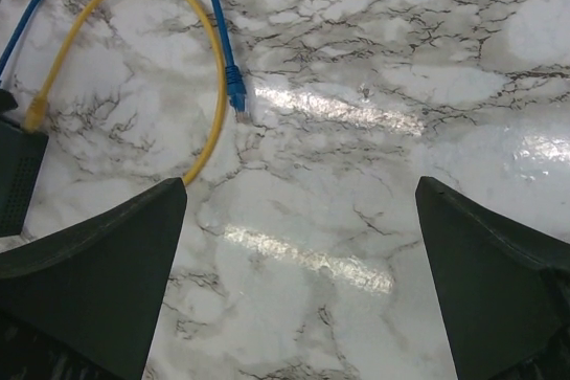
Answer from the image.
Compared with the jaws, is the yellow plug at (35, 115) on the left or the right?
A) left
B) right
A) left
Would the hand remain short of the yellow plug at (35, 115) following a 7.4cm forward move along its axis?
A) No
B) Yes
B) Yes
